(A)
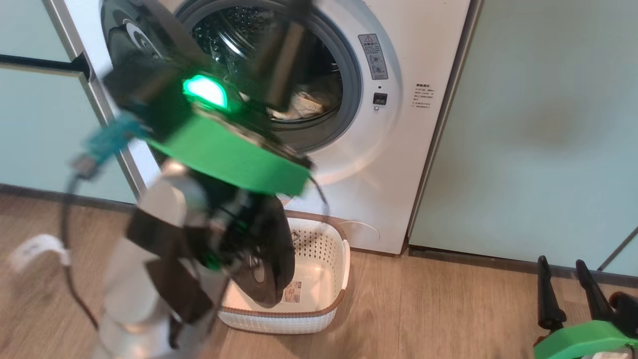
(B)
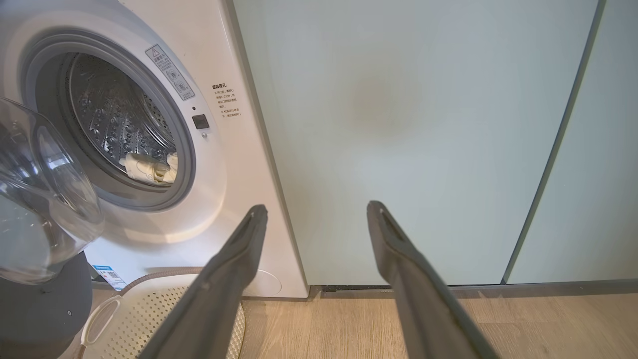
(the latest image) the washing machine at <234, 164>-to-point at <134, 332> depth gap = 15 cm
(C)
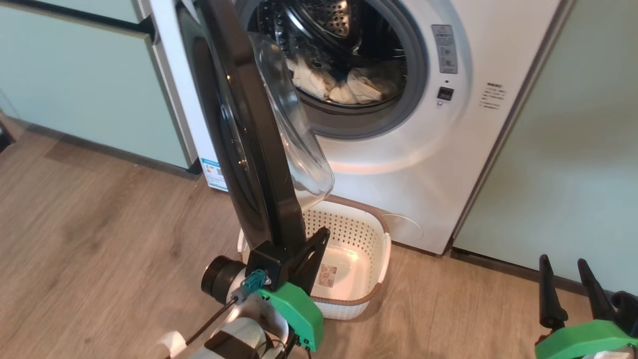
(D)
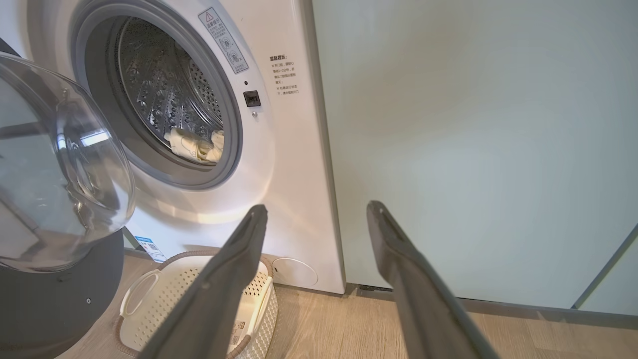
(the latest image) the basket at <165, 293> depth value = 56 cm
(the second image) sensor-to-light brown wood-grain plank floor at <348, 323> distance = 56 cm
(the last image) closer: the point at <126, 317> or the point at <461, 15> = the point at <461, 15>
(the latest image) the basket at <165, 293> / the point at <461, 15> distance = 73 cm
